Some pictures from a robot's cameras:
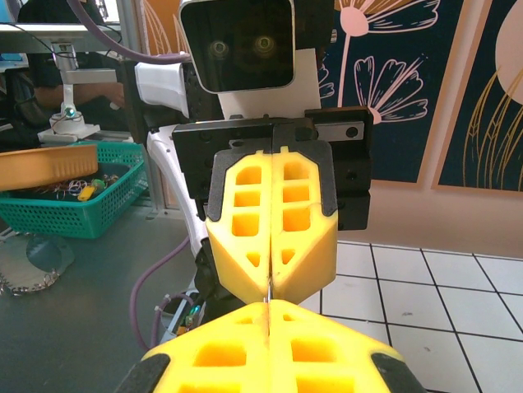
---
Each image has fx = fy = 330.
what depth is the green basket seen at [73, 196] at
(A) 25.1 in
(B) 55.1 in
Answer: A
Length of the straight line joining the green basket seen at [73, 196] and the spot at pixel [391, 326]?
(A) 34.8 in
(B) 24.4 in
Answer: B
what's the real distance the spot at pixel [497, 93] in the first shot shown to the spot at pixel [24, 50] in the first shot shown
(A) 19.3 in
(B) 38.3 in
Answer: B
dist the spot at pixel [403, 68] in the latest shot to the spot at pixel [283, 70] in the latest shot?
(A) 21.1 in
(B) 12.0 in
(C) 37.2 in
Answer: A
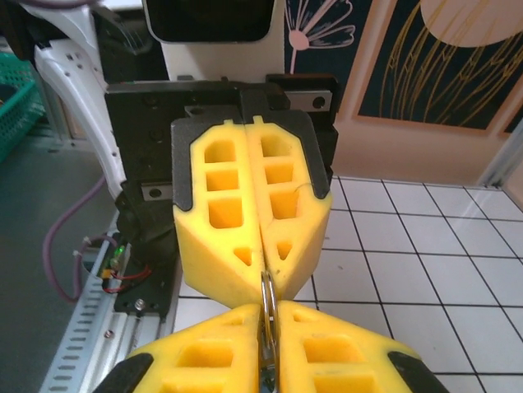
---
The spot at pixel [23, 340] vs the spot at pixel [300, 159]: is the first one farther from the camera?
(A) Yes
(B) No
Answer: A
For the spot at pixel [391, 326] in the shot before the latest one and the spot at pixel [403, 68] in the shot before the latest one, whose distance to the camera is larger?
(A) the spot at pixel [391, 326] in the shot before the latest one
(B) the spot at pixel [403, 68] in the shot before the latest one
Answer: B
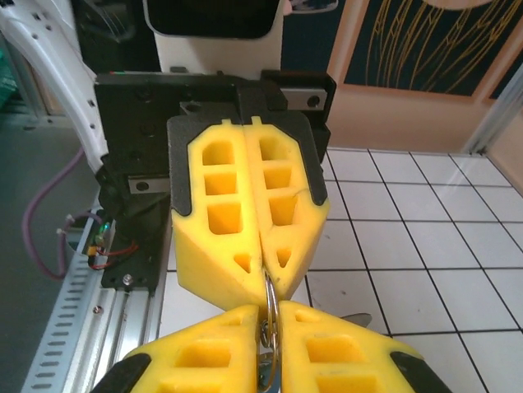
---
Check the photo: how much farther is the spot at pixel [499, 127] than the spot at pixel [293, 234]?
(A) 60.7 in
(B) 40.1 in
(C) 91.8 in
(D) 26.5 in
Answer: D
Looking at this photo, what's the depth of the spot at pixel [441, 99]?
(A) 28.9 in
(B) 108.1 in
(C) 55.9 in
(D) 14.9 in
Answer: A
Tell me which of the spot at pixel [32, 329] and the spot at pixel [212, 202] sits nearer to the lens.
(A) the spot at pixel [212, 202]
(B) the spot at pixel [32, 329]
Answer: A
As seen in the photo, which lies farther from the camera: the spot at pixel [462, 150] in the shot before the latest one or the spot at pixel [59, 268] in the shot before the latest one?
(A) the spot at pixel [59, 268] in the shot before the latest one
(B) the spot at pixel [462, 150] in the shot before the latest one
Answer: B
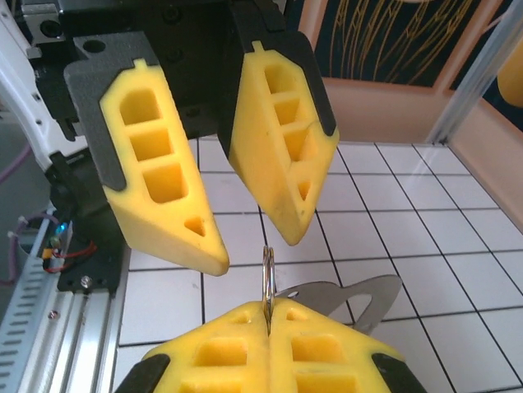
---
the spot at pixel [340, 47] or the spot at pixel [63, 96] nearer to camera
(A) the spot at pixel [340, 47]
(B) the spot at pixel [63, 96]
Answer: B
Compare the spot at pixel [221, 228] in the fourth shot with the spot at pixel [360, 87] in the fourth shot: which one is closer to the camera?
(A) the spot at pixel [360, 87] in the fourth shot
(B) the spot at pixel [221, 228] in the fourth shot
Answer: B
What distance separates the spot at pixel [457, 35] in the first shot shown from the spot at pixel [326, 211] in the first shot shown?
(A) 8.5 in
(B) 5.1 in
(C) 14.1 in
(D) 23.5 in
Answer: D
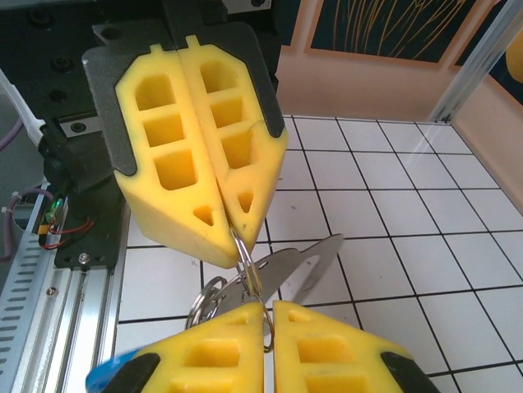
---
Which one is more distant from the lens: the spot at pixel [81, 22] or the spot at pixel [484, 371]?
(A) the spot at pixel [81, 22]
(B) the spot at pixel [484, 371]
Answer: B
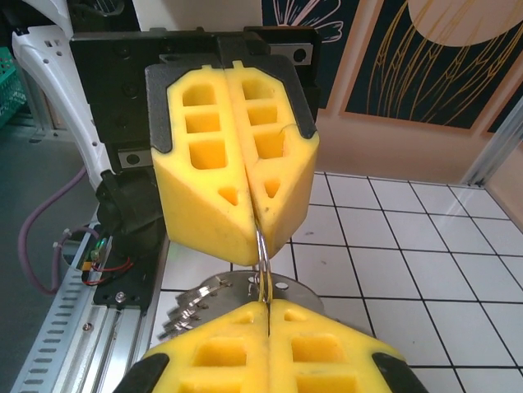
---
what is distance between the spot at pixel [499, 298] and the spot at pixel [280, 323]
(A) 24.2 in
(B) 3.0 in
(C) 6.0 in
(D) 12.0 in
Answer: A
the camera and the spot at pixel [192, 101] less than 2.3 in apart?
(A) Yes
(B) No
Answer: B
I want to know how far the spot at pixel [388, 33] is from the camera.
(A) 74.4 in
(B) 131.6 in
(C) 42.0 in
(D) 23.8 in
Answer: D
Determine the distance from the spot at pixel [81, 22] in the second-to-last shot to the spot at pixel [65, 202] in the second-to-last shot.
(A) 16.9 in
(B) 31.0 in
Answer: A
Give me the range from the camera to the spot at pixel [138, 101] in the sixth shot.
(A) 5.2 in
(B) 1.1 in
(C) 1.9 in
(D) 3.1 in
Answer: A
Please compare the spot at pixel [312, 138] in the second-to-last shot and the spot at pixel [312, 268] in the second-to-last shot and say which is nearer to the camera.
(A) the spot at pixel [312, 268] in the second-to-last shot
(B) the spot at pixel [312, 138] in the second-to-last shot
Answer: A
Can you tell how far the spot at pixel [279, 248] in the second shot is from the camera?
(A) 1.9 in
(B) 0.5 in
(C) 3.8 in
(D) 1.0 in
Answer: C
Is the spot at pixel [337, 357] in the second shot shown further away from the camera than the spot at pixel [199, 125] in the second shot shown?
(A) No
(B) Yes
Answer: A
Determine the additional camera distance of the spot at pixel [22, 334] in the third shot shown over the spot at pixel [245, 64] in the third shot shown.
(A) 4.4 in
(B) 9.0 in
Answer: B
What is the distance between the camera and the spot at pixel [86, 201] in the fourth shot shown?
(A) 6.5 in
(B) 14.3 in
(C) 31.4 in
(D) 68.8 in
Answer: B
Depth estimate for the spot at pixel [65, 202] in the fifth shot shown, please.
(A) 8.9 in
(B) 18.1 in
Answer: B
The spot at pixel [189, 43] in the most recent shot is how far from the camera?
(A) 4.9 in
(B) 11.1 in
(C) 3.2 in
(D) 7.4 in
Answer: A
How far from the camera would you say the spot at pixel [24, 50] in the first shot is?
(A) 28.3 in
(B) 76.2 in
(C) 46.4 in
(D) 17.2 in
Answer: A
